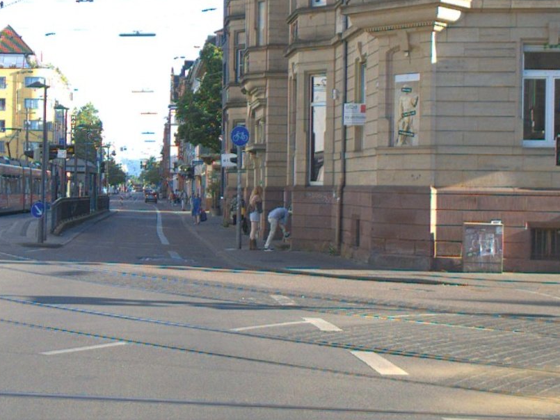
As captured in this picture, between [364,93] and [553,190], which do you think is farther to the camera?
[364,93]

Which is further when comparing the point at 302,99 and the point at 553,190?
the point at 302,99

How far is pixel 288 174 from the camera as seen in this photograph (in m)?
33.1

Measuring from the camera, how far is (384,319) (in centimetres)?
1415

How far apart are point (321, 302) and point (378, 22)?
10.4 metres

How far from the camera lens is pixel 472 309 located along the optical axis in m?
15.9

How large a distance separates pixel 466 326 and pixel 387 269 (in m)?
9.83

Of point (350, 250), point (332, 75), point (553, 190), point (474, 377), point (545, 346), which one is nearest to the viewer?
point (474, 377)

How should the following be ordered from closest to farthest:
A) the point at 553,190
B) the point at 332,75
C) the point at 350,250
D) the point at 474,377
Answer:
the point at 474,377 → the point at 553,190 → the point at 350,250 → the point at 332,75

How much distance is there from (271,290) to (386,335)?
18.3 feet

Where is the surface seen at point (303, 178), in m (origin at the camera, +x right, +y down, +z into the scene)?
(0.65, -0.84, 31.39)

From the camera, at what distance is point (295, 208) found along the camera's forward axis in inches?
1239

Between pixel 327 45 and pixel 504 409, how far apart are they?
904 inches

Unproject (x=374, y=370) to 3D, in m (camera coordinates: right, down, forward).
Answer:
(0.81, 1.34, 10.02)

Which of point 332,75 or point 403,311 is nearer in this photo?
point 403,311

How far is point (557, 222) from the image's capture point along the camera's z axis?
24.6 meters

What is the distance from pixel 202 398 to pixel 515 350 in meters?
4.31

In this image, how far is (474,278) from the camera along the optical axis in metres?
22.5

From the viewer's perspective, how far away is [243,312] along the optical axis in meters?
14.5

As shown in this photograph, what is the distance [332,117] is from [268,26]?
31.2 ft

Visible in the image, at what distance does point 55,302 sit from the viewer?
49.3ft

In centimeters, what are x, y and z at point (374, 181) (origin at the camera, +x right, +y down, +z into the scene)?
(217, -63, 2642)

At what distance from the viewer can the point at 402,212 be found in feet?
81.8
